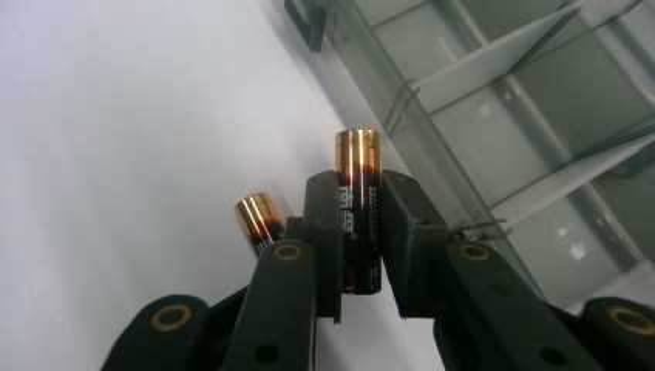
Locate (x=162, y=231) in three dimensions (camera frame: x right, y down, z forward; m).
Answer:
(-0.067, 0.019, 0.136)

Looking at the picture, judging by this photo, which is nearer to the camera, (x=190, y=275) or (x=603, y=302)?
(x=603, y=302)

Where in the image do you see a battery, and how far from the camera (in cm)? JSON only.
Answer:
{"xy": [357, 203], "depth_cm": 9.7}

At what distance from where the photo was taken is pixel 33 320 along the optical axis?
0.425 ft

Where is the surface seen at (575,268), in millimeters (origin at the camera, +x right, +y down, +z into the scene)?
(99, 33, 132)

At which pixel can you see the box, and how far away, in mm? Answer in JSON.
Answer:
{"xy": [510, 146], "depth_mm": 143}

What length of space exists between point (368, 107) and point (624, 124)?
0.090m

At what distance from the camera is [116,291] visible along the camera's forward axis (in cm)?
13.2

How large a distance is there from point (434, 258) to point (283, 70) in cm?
11.1

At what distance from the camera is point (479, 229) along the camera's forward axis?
0.100 metres

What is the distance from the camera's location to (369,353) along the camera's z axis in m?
0.127

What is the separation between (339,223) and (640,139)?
0.100 meters

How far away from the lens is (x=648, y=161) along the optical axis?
111mm

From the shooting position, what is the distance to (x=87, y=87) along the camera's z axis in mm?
149

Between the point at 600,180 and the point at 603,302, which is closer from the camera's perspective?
the point at 603,302

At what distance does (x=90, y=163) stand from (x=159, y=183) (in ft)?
0.105

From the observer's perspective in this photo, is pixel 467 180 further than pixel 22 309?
No

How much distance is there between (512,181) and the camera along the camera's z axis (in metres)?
0.140

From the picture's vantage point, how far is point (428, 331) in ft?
0.423
